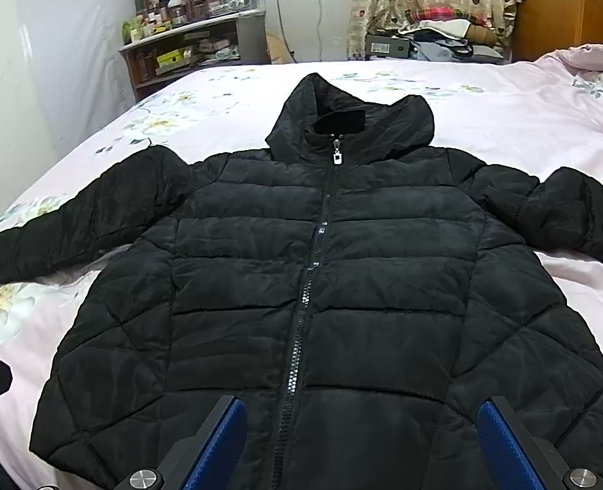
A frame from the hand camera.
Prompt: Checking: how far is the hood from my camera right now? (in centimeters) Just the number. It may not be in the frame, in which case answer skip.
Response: 51.7

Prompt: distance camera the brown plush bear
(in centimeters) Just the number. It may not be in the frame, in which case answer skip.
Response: skip

